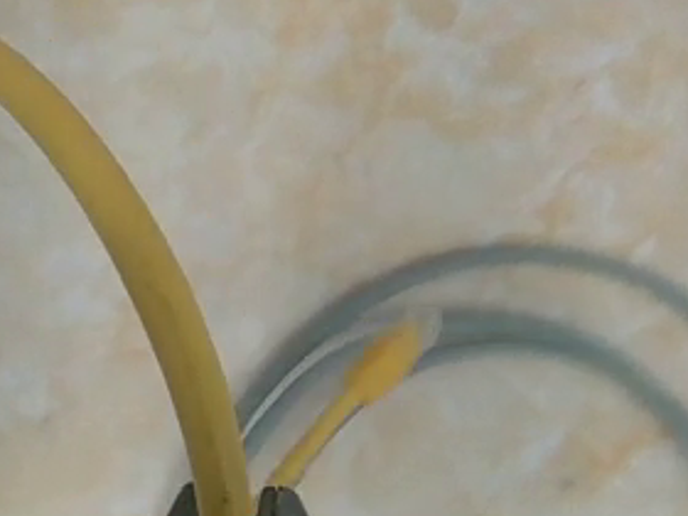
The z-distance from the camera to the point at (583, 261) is 448 mm.
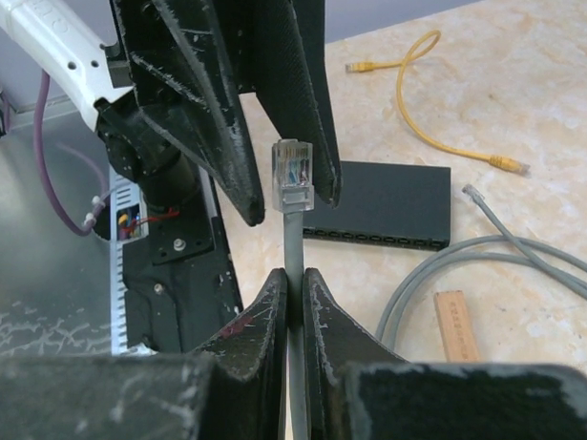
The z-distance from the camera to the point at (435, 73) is 601 mm.
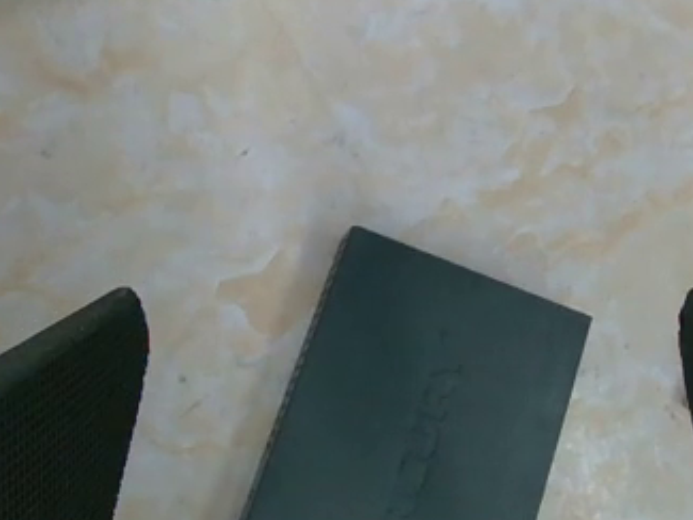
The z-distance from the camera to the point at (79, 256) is 352 mm.
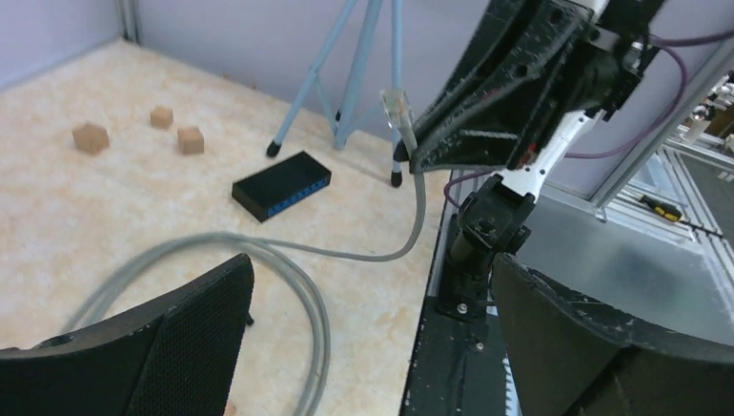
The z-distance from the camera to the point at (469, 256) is 555 mm.
